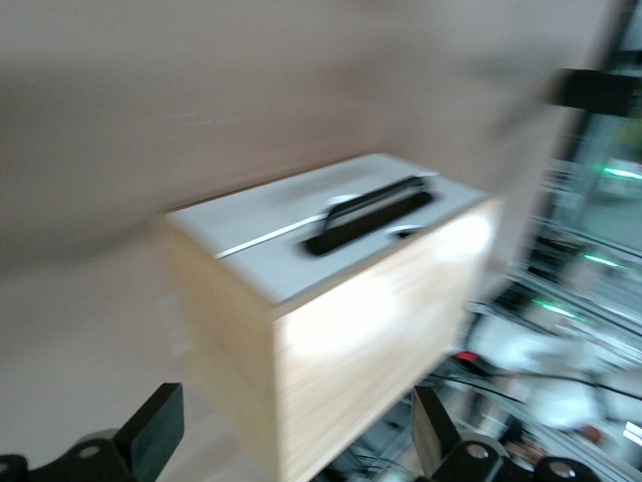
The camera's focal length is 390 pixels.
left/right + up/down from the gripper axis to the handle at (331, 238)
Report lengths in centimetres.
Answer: Right by 1.7 centimetres; up by 5.1 centimetres.
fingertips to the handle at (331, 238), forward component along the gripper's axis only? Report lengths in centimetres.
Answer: 19.7 centimetres.
